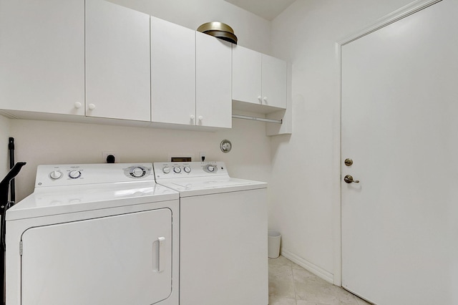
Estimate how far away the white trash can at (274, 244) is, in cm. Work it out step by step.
Endpoints: (274, 230), (273, 258)
Real size ≈ 31.6 cm
Size in the image = √((274 - 273)² + (258 - 230)²) = 28 px
Focal length ≈ 210 px
Distance = focal length · real size / size in the image = 210 · 31.6 / 28 = 237.0 cm
